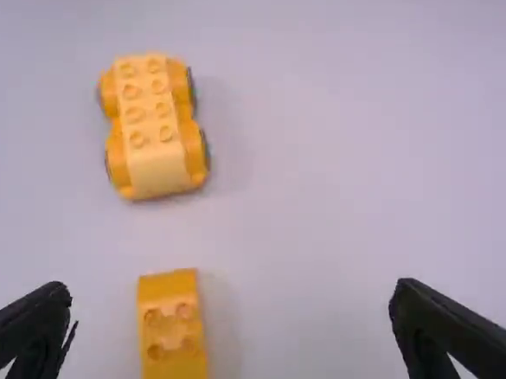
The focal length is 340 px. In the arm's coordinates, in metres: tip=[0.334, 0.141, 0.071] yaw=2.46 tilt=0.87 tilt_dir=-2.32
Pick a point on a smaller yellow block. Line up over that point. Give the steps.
Smaller yellow block: pixel (171, 324)
Spot straight below the gripper: (220, 314)
Offset right in the image ≈ -0.024 m
Offset up in the image ≈ -0.005 m
Image right, in the arm's axes = (cos(yaw), sin(yaw)) = (cos(2.46), sin(2.46)) = (-0.777, 0.630)
Image up, in the arm's axes = (-sin(yaw), cos(yaw)) = (-0.630, -0.777)
Move = offset right × image right + offset up × image up = -0.024 × (-0.777, 0.630) + (-0.005) × (-0.630, -0.777) = (0.022, -0.011) m
Target = tip + move = (0.334, 0.141) + (0.022, -0.011) = (0.356, 0.130) m
Distance to move = √(0.022² + (-0.011)²) = 0.025 m
Lined up before the move (within 0.02 m)? 0.025 ≥ 0.02, so no
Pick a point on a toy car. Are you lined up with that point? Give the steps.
Toy car: pixel (153, 123)
Spot straight below the gripper: (220, 314)
Offset right in the image ≈ -0.041 m
Offset up in the image ≈ 0.102 m
Image right, in the arm's axes = (cos(yaw), sin(yaw)) = (cos(2.46), sin(2.46)) = (-0.777, 0.630)
Image up, in the arm's axes = (-sin(yaw), cos(yaw)) = (-0.630, -0.777)
Move = offset right × image right + offset up × image up = -0.041 × (-0.777, 0.630) + 0.102 × (-0.630, -0.777) = (-0.032, -0.105) m
Target = tip + move = (0.334, 0.141) + (-0.032, -0.105) = (0.302, 0.036) m
Distance to move = √((-0.032)² + (-0.105)²) = 0.110 m
Lined up (within 0.02 m)? 0.110 ≥ 0.02, so no
